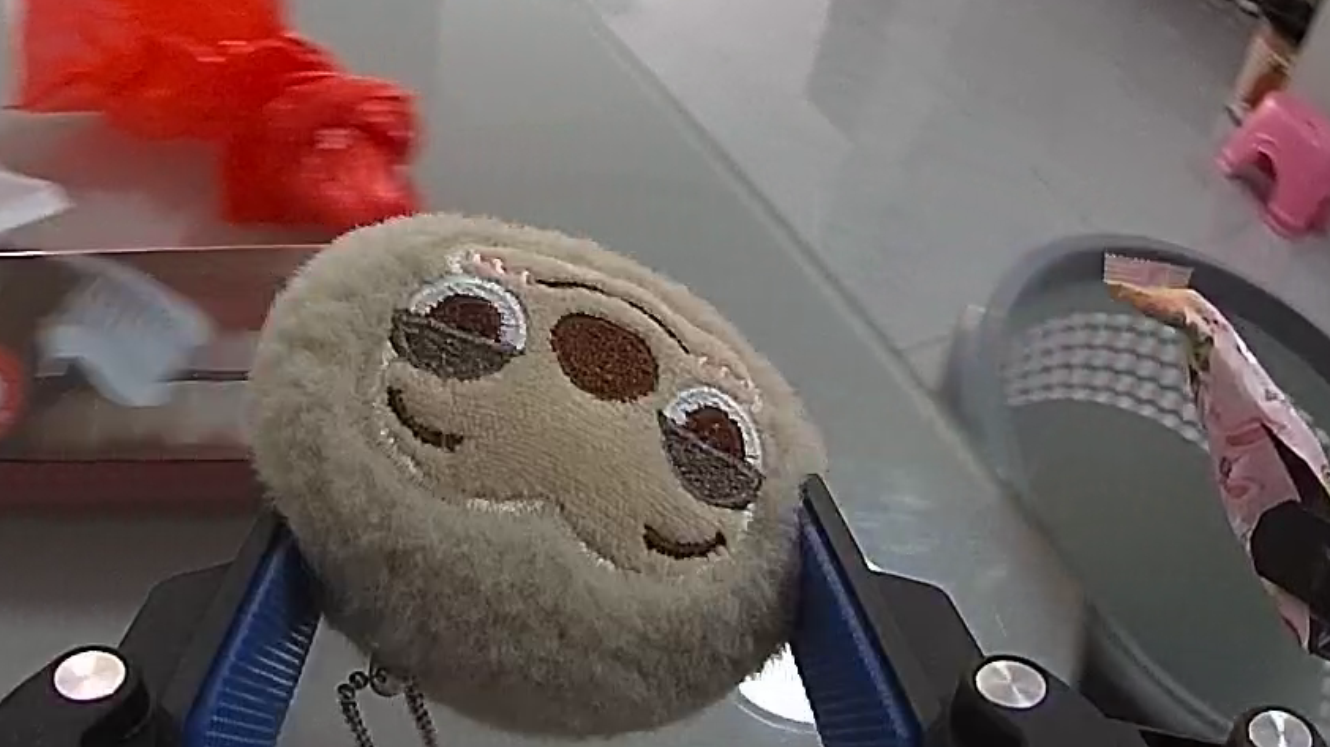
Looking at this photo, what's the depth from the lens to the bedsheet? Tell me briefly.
This photo doesn't show any bedsheet.
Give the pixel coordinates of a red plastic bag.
(206, 45)
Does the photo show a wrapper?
yes
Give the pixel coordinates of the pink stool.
(1292, 155)
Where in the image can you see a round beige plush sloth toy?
(537, 471)
